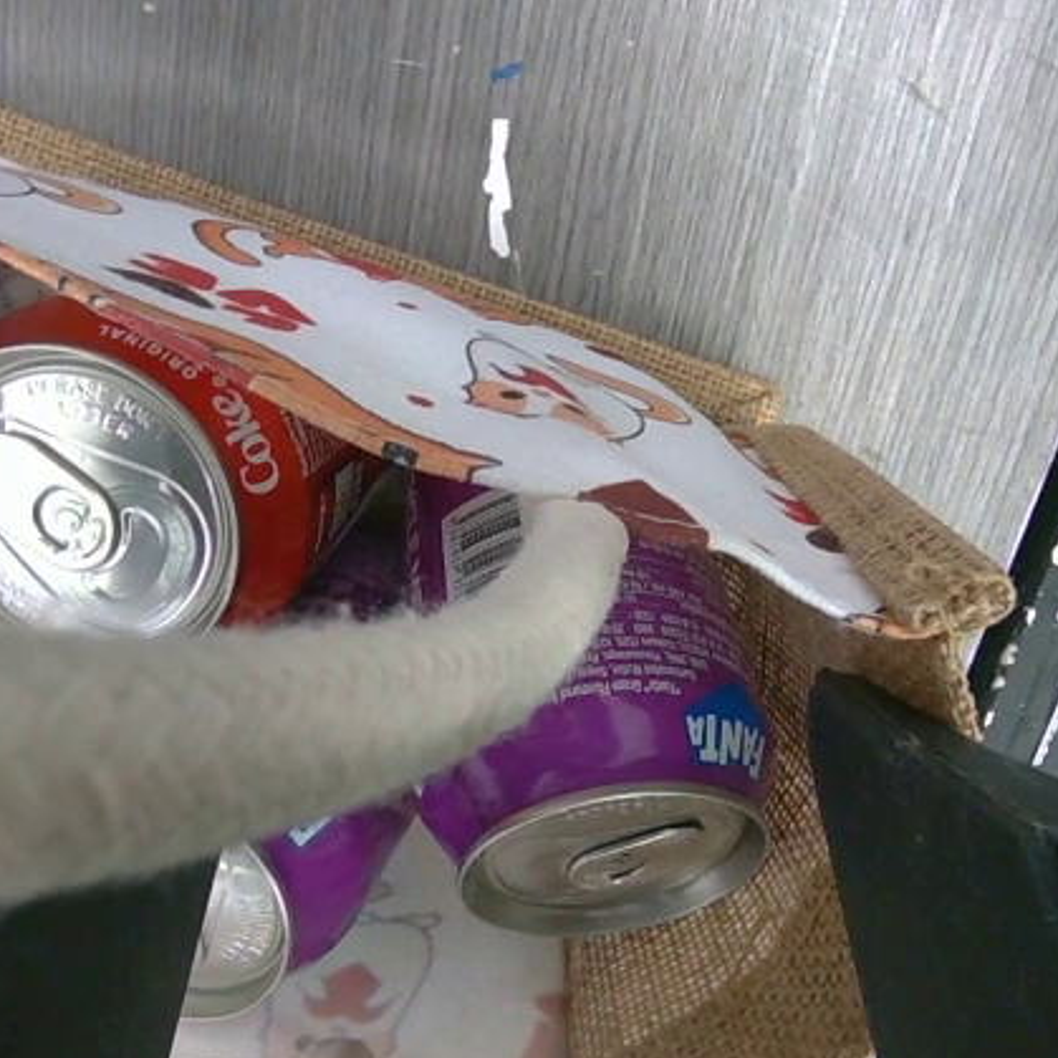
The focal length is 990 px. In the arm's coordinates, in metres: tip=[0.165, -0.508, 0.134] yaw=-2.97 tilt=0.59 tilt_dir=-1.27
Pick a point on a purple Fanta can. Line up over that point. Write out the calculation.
Purple Fanta can: pixel (607, 816)
Going straight down, the gripper lands at: (570, 499)
Gap right in the picture ~ 0.013 m
Gap up in the picture ~ -0.021 m
Picture right, in the arm's axes = (cos(yaw), sin(yaw)) = (cos(-2.97), sin(-2.97)) = (-0.985, -0.171)
Picture up, in the arm's axes = (-sin(yaw), cos(yaw)) = (0.171, -0.985)
Move = gap right * picture right + gap up * picture up = 0.013 * (-0.985, -0.171) + (-0.021) * (0.171, -0.985) = (-0.016, 0.018) m
New position = tip + move = (0.165, -0.508) + (-0.016, 0.018) = (0.149, -0.490) m
Length of the move = sqrt((-0.016)**2 + 0.018**2) = 0.024 m
Lined up before moving (within 0.02 m)? 0.024 >= 0.02, so no
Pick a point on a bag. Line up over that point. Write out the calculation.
Bag: pixel (720, 1023)
Going straight down, the gripper lands at: (570, 499)
Gap right in the picture ~ 0.033 m
Gap up in the picture ~ -0.065 m
Picture right, in the arm's axes = (cos(yaw), sin(yaw)) = (cos(-2.97), sin(-2.97)) = (-0.985, -0.171)
Picture up, in the arm's axes = (-sin(yaw), cos(yaw)) = (0.171, -0.985)
Move = gap right * picture right + gap up * picture up = 0.033 * (-0.985, -0.171) + (-0.065) * (0.171, -0.985) = (-0.044, 0.058) m
New position = tip + move = (0.165, -0.508) + (-0.044, 0.058) = (0.121, -0.450) m
Length of the move = sqrt((-0.044)**2 + 0.058**2) = 0.073 m
Lined up before moving (within 0.02 m)? 0.073 >= 0.02, so no
